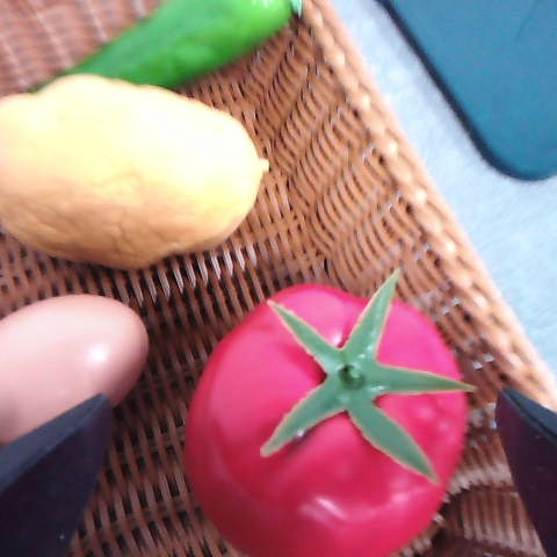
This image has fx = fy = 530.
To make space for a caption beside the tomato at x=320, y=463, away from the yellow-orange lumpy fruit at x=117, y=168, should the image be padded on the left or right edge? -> right
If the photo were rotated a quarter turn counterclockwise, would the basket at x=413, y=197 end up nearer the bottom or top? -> top
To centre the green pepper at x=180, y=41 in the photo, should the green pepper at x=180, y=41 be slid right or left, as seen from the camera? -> right
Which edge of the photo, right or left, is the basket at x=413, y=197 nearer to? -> right
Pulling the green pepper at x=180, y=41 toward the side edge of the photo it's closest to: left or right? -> left
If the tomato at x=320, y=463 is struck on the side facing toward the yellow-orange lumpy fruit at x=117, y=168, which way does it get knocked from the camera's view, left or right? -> right
